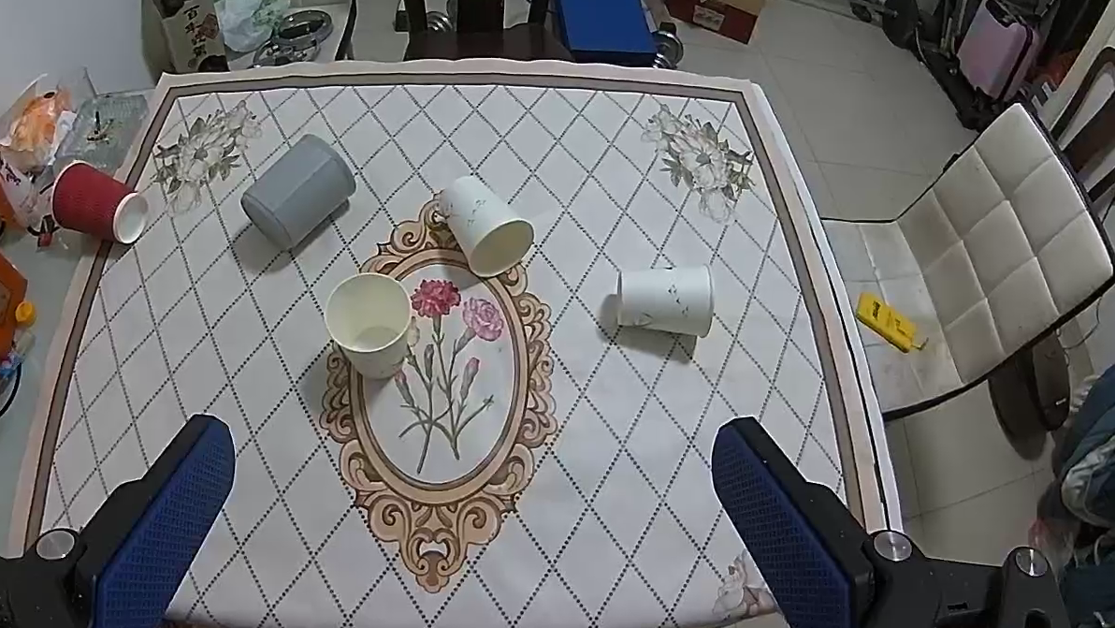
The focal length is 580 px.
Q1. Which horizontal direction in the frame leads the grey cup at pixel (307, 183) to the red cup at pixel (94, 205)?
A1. left

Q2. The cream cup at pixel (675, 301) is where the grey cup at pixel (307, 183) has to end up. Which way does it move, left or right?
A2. right

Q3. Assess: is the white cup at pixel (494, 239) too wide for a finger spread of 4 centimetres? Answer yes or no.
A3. yes

